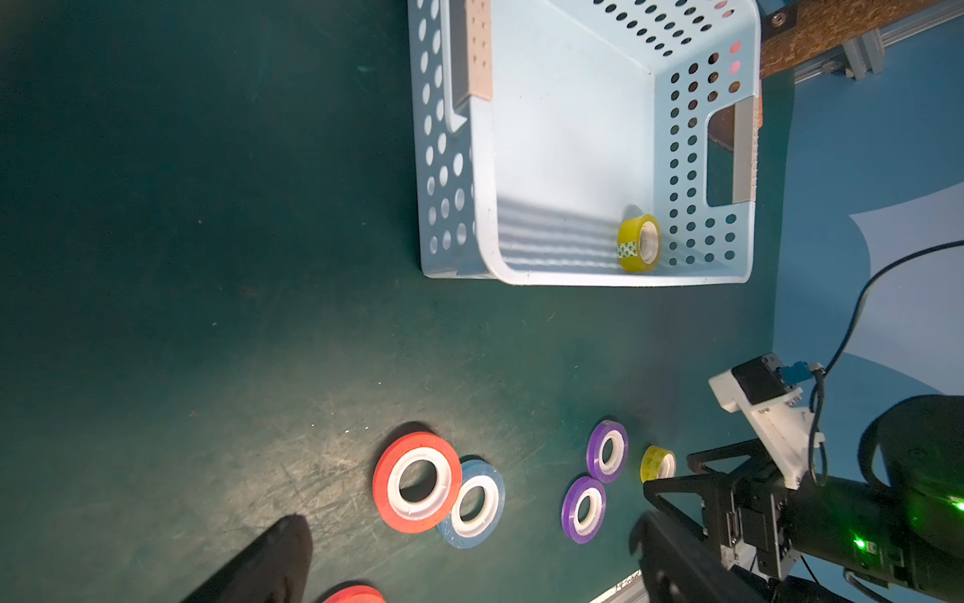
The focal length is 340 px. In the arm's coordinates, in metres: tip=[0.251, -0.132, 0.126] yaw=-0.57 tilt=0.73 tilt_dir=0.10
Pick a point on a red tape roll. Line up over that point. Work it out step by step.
Red tape roll: pixel (413, 518)
Where the gripper would land: (359, 407)
Error right in the picture ≈ 0.028 m
Error up in the picture ≈ -0.065 m
Picture right, in the arm's axes = (cos(yaw), sin(yaw)) = (cos(-0.57), sin(-0.57)) = (0.842, -0.540)
Picture up, in the arm's axes = (-sin(yaw), cos(yaw)) = (0.540, 0.842)
Move = error right × picture right + error up × picture up = 0.028 × (0.842, -0.540) + (-0.065) × (0.540, 0.842) = (-0.012, -0.070) m
New position = tip + move = (0.251, -0.132) + (-0.012, -0.070) = (0.239, -0.202) m
Length of the move = √((-0.012)² + (-0.070)²) = 0.071 m
Lined up before moving (within 0.02 m)? 0.071 ≥ 0.02, so no
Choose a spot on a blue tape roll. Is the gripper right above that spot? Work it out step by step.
Blue tape roll: pixel (463, 534)
Where the gripper would land: (359, 407)
Error right in the picture ≈ 0.066 m
Error up in the picture ≈ -0.092 m
Picture right, in the arm's axes = (cos(yaw), sin(yaw)) = (cos(-0.57), sin(-0.57)) = (0.842, -0.540)
Picture up, in the arm's axes = (-sin(yaw), cos(yaw)) = (0.540, 0.842)
Move = error right × picture right + error up × picture up = 0.066 × (0.842, -0.540) + (-0.092) × (0.540, 0.842) = (0.006, -0.113) m
New position = tip + move = (0.251, -0.132) + (0.006, -0.113) = (0.257, -0.245) m
Length of the move = √(0.006² + (-0.113)²) = 0.113 m
Lined up (within 0.02 m)? 0.113 ≥ 0.02, so no
